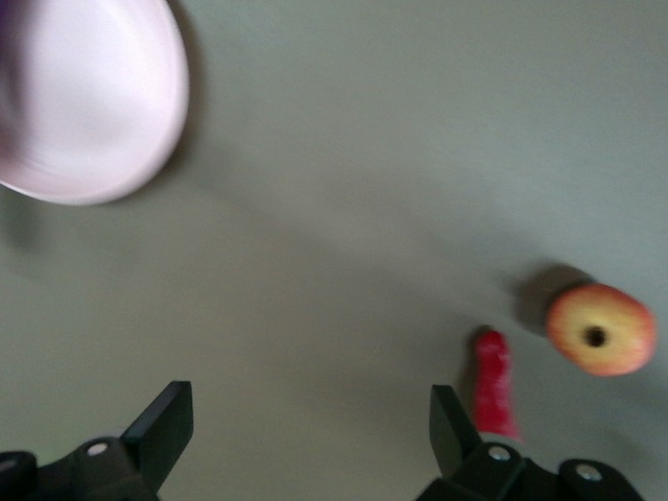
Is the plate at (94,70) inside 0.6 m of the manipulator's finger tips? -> yes
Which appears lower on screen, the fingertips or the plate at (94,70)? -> the fingertips
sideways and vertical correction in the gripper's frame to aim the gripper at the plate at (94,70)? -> 0.171 m left; 0.187 m up
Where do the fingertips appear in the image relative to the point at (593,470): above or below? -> above
